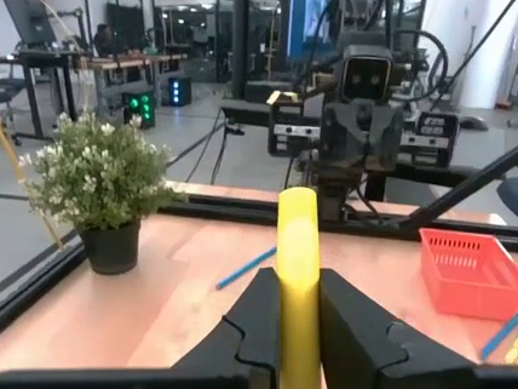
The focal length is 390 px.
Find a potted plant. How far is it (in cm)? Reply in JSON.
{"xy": [99, 188], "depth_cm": 46.6}
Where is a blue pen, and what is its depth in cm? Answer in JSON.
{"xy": [511, 325], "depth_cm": 48.6}
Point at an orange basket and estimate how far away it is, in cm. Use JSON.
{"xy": [479, 286], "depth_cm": 47.7}
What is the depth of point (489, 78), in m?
4.575
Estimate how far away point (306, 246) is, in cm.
10.7
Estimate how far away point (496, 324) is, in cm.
49.2
